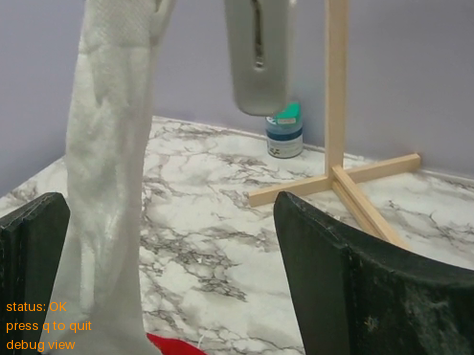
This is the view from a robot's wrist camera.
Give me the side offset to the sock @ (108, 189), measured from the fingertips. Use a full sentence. Compared with the fingertips, the sock @ (108, 189) sits off to the side by 2.9 centimetres to the left.
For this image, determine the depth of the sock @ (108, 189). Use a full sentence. The z-distance from the camera to the sock @ (108, 189) is 17.8 centimetres.
